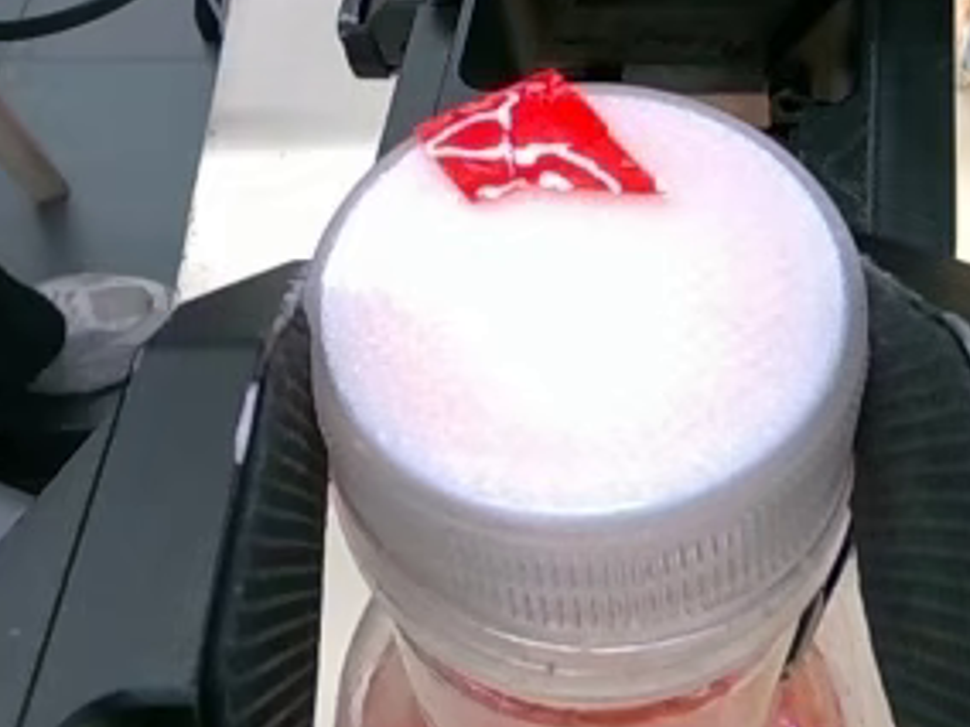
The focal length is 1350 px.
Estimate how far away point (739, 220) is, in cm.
8.9
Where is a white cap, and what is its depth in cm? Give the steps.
Position in the image: (592, 394)
Edge pixels: (324, 428), (863, 366)
Span in pixels = √((863 - 324)² + (428 - 366)²) = 543 px
Actual span ≈ 3.4 cm
Depth = focal length × actual span / span in pixels = 1350 × 3.4 / 543 = 8.5 cm
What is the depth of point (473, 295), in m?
0.087
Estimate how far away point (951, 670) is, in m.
0.076
